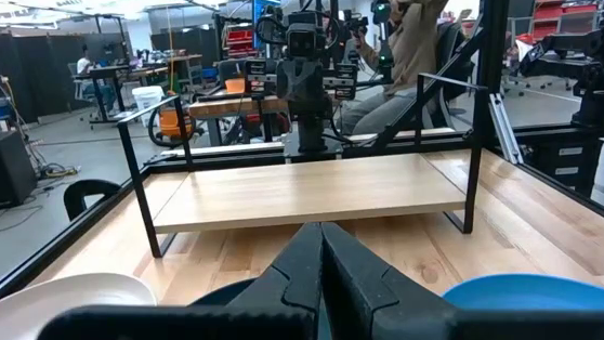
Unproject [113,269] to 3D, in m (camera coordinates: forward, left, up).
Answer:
(0.437, 0.243, -0.127)

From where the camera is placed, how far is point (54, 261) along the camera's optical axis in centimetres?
46.2

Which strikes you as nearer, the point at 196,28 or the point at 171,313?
the point at 171,313

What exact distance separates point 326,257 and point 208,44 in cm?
512.7

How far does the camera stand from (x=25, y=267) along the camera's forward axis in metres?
0.427

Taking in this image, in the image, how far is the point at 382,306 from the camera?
5.8 cm

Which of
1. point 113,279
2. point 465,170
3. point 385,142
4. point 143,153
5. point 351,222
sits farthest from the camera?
point 143,153

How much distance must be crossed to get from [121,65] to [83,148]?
123.0cm

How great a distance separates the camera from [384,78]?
1.887 meters

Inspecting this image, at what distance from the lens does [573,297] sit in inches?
12.01

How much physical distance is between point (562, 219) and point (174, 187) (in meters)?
0.637

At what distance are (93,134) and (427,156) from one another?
546.3 centimetres

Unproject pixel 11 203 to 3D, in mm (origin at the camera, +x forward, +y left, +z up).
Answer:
(2974, 2565, -291)

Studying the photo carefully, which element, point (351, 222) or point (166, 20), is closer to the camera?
point (351, 222)

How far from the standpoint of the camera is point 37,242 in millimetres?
2359

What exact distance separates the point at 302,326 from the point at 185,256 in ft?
1.506

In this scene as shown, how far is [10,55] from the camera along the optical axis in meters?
4.493

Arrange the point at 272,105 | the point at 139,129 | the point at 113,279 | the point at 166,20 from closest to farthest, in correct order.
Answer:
the point at 113,279, the point at 272,105, the point at 166,20, the point at 139,129

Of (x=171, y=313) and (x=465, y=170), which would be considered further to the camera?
(x=465, y=170)

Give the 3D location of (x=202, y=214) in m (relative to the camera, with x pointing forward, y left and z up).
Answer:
(0.460, 0.132, -0.060)

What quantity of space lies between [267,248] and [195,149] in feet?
1.711

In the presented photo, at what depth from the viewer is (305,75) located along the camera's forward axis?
570 millimetres

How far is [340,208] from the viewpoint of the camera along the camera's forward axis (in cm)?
44.9
